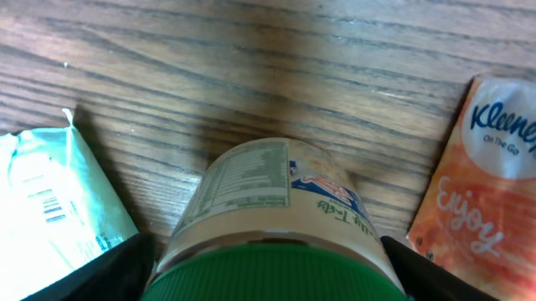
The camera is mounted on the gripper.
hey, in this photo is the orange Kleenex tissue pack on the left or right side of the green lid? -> Right
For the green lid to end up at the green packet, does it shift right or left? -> Left
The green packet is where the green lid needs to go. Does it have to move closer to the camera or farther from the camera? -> Farther
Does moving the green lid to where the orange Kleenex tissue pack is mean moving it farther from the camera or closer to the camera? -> Farther
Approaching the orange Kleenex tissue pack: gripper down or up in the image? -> Up
